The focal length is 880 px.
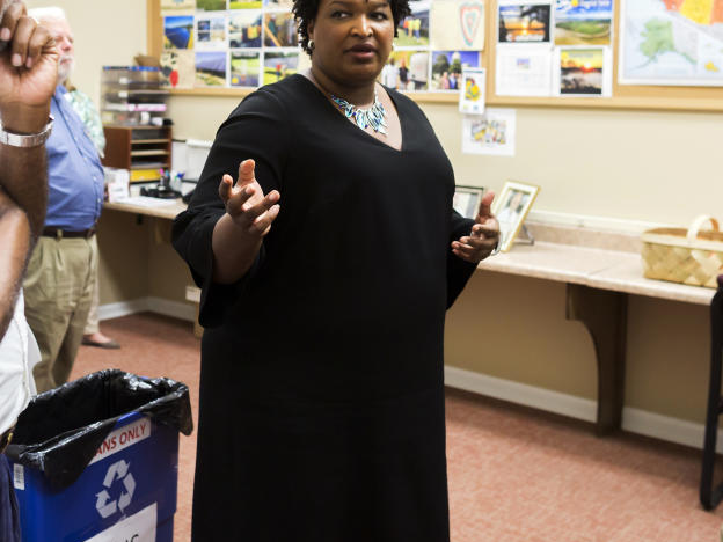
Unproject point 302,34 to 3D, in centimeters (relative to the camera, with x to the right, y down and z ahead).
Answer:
(-12, -48, 176)

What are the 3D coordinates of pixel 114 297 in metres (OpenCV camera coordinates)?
(-1.50, 0.16, 5.34)

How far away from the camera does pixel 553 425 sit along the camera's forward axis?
377 centimetres

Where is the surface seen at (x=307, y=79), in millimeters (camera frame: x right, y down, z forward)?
(-100, -358, 1623)

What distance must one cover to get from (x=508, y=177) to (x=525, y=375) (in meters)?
0.90

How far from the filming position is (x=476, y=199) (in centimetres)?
388

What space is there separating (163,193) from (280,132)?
11.6 ft

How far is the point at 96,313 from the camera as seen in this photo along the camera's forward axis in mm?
4977

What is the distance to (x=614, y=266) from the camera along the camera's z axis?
3.35 metres

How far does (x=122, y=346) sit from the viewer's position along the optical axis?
4764mm

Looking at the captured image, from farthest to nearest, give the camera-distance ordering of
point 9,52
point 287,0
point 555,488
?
point 287,0 → point 555,488 → point 9,52

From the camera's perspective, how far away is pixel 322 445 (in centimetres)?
156

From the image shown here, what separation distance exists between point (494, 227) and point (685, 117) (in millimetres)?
2038

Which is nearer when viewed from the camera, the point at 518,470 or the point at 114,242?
the point at 518,470

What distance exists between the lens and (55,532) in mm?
1818

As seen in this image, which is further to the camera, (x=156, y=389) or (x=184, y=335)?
(x=184, y=335)

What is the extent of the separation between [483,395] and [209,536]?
8.67 ft

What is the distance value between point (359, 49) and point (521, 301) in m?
2.50

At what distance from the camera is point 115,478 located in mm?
1945

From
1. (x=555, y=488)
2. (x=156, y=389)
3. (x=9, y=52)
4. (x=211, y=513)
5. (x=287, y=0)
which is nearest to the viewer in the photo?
(x=9, y=52)

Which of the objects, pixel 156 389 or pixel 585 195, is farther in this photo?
pixel 585 195

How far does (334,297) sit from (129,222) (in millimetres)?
4085

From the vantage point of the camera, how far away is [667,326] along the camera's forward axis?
3569 mm
